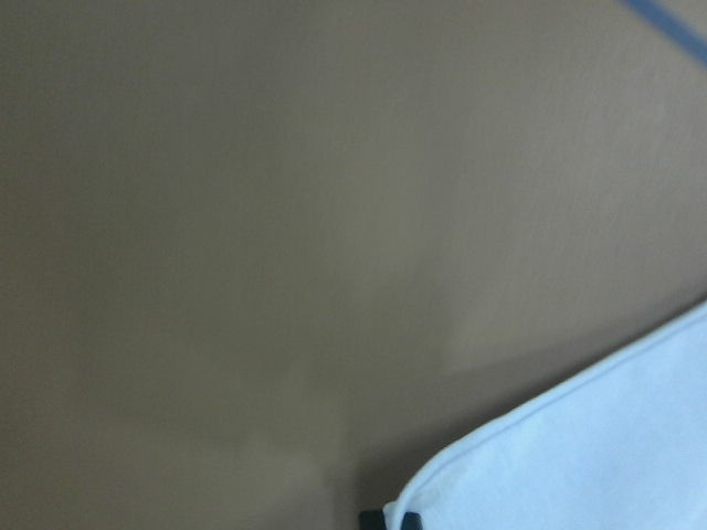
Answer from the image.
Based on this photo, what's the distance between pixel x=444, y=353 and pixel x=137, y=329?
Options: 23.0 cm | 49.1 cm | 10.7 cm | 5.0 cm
10.7 cm
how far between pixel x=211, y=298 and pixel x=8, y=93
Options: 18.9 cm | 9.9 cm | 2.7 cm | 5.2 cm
9.9 cm
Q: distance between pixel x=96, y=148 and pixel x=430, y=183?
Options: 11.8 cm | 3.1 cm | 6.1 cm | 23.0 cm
11.8 cm
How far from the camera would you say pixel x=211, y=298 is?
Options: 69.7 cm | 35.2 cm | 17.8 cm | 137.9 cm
17.8 cm
